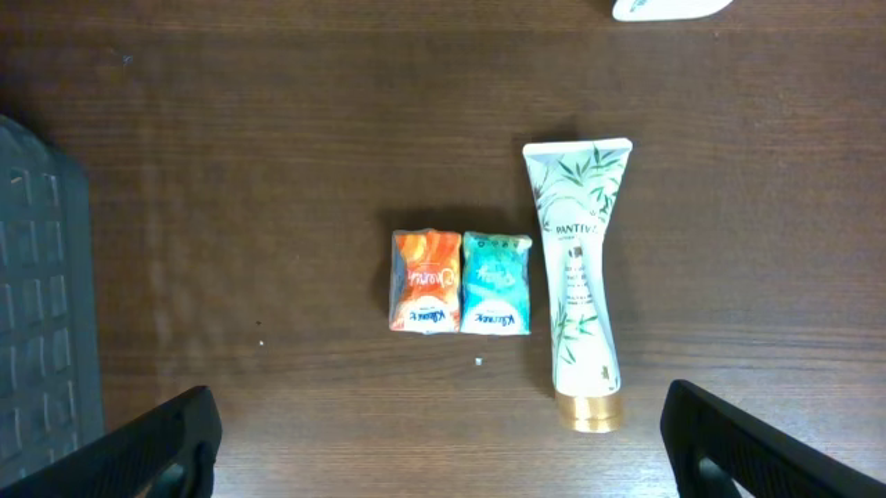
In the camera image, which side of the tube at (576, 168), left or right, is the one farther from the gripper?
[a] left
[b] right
[b] right
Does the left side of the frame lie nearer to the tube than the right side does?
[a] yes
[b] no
[b] no
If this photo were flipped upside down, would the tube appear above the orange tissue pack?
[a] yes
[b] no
[b] no
